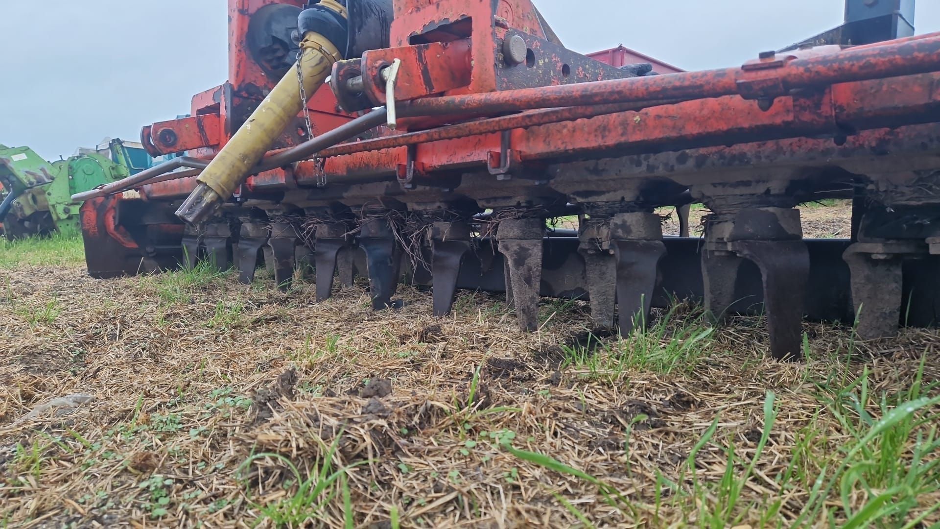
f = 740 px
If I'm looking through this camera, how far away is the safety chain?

Approximately 1.81 m

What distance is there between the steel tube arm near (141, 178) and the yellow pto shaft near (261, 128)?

Approximately 0.75 m

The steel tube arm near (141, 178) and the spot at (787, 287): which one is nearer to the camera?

The spot at (787, 287)

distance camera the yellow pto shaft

Approximately 1.80 m

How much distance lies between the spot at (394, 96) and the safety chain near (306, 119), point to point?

Approximately 0.46 m

